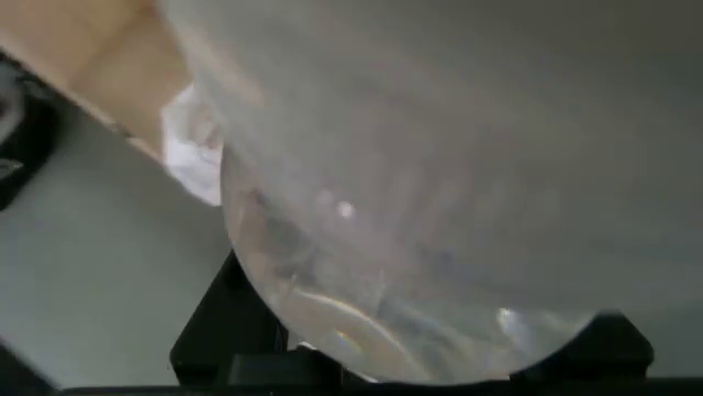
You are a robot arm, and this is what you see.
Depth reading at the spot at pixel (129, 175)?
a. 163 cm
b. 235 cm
a
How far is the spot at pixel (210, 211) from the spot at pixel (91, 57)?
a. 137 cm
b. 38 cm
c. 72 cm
c
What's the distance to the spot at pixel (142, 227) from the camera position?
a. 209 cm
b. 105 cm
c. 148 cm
c
